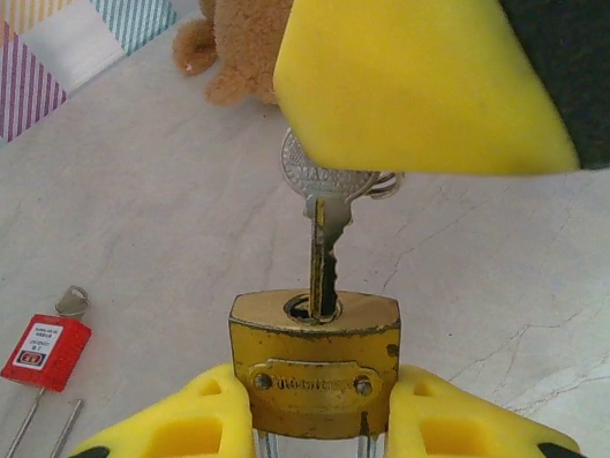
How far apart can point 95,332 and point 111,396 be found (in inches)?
2.14

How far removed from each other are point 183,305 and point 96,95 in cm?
33.7

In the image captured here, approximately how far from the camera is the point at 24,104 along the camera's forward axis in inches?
20.67

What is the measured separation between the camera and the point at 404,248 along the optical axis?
11.76 inches

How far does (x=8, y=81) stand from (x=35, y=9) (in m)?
0.083

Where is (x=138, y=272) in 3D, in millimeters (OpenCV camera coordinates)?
(-127, 34, 351)

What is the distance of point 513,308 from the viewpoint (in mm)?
256

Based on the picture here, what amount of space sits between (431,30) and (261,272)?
287mm

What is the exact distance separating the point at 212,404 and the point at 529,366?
21.4 centimetres

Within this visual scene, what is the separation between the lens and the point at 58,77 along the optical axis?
537 millimetres

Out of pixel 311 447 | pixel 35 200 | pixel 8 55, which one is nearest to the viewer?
pixel 311 447

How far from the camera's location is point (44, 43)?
20.18 inches

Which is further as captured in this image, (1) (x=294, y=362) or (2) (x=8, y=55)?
(2) (x=8, y=55)

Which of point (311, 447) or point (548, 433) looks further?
point (311, 447)

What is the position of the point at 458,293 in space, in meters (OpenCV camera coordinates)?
(0.092, 0.039, 0.270)

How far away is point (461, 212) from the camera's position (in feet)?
0.994

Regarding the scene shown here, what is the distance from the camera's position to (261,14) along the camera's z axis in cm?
34.2

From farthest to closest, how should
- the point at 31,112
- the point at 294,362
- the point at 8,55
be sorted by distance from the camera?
the point at 31,112
the point at 8,55
the point at 294,362

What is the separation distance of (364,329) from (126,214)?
0.356 metres

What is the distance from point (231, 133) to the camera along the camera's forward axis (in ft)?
1.379

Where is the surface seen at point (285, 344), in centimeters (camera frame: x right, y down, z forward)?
(-0.4, 2.1, 8.2)

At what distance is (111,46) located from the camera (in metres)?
0.562

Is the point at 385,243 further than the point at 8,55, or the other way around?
the point at 8,55
